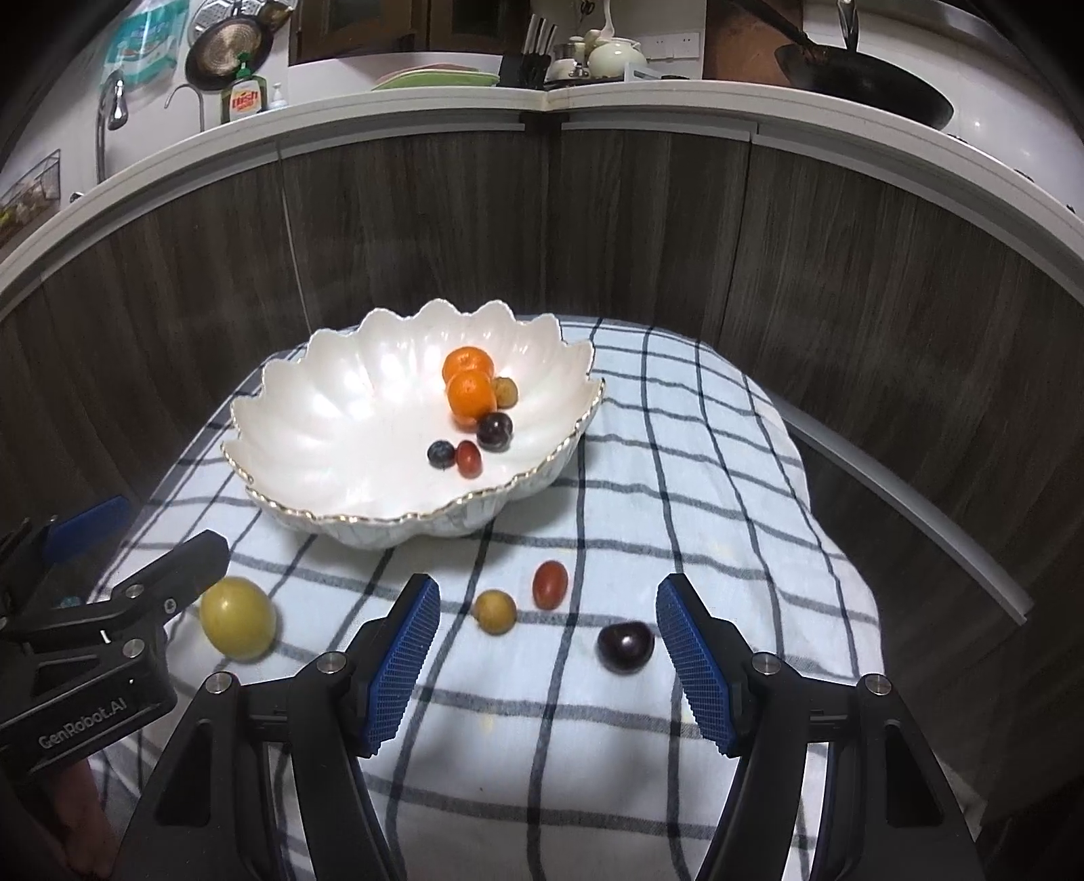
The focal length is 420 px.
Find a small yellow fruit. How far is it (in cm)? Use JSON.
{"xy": [493, 612], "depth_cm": 20.3}
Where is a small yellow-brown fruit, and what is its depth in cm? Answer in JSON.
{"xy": [505, 392], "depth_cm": 34.2}
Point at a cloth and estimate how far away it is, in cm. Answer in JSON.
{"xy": [616, 554], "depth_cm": 24.9}
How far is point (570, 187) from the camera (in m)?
0.585
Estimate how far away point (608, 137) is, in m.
0.475
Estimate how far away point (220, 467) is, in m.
0.298
